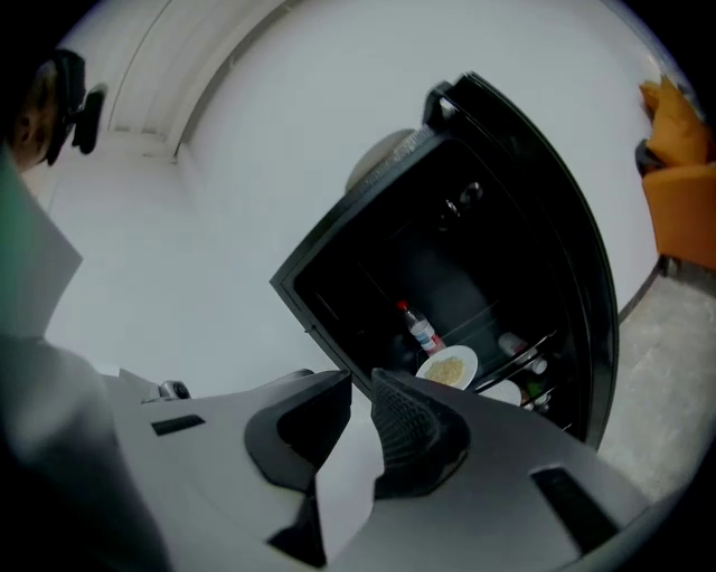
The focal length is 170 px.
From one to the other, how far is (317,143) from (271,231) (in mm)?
399

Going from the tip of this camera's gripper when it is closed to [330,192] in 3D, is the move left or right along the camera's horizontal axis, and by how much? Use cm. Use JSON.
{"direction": "left", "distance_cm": 9.4}

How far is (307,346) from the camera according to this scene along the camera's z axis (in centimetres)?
68.7

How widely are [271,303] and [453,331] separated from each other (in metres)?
0.730

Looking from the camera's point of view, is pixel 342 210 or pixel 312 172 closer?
pixel 342 210

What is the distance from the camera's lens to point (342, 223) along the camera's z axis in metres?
0.215

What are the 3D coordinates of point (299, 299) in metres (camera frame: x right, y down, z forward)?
(-0.097, 0.023, 0.266)

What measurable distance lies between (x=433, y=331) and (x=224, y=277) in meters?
0.956

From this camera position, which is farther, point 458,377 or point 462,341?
point 462,341

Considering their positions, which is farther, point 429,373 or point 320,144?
point 320,144

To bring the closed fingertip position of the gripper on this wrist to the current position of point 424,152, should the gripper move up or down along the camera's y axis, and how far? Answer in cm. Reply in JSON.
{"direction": "up", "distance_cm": 21.3}

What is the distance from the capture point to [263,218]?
0.649m

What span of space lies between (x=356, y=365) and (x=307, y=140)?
781mm

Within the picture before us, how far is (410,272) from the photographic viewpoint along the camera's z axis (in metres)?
0.501

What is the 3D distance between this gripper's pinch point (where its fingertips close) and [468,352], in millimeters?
332

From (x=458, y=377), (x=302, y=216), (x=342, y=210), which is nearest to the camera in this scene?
(x=342, y=210)

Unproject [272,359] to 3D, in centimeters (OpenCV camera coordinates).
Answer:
(-40.5, 34.4, 70.8)

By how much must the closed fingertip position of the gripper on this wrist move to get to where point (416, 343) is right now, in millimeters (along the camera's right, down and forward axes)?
(188, 128, 393)

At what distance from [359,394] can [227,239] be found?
985 mm

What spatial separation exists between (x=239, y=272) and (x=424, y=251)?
819 millimetres

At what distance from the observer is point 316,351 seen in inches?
26.82

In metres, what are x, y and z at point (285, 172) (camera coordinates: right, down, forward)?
(-0.297, -0.463, 0.583)

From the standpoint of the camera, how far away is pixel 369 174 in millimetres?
189

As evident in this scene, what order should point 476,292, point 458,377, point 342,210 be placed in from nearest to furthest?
point 342,210
point 458,377
point 476,292

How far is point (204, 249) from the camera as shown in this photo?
0.718 metres

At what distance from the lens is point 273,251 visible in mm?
663

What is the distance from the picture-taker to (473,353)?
29.9 cm
